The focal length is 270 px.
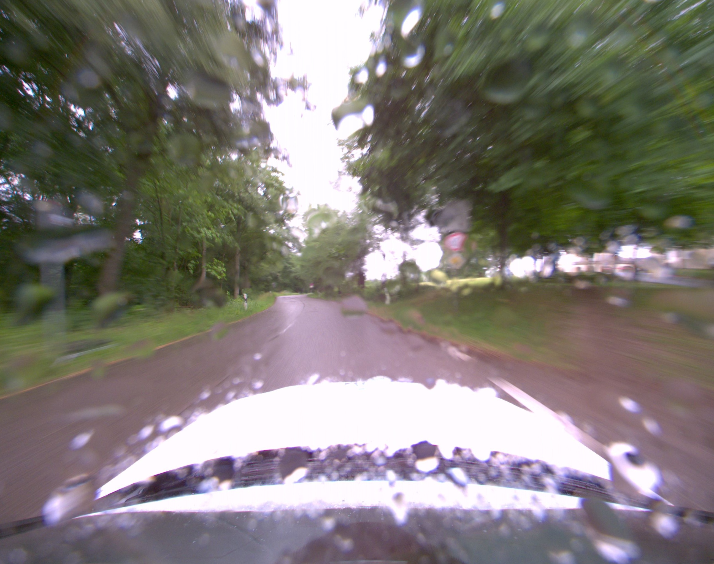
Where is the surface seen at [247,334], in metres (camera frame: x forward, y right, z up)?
(8.01, -3.43, -1.59)

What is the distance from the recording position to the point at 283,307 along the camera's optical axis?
18060 millimetres

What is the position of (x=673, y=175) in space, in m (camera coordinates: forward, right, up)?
(4.40, 5.13, 1.71)

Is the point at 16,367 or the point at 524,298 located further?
the point at 524,298

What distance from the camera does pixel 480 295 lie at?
8.95m

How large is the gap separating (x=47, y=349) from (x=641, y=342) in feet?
34.6

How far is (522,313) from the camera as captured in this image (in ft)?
22.8

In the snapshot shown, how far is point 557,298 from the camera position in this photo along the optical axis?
23.9 feet

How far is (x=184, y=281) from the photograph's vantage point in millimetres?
17751

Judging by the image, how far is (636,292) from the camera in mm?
6957

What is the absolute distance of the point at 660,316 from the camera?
17.7 feet

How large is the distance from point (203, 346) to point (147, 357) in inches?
42.7

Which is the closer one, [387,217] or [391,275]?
[387,217]

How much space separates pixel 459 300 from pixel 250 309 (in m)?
10.6

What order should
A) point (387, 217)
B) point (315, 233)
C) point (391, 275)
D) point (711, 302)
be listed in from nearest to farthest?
point (711, 302) → point (387, 217) → point (391, 275) → point (315, 233)

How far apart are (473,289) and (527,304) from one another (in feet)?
12.0

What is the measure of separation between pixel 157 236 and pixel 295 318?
11589mm

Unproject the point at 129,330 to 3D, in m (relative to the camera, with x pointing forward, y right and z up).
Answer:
(6.77, -5.89, -1.25)

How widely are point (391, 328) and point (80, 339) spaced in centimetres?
759

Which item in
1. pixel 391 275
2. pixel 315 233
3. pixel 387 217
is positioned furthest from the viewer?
pixel 315 233

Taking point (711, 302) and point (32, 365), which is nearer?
point (32, 365)

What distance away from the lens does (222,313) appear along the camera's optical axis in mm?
11455

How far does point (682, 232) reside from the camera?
2165 centimetres
